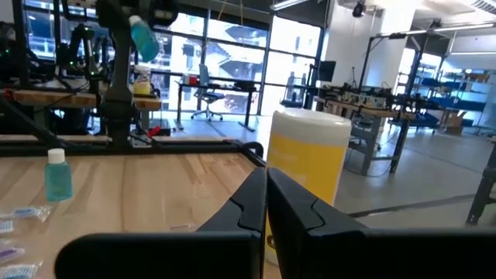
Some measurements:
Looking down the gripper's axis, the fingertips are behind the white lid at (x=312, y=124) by 19.7 cm.
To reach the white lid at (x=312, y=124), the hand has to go right.
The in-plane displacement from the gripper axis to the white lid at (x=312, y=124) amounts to 6.9 cm right and 3.7 cm down.
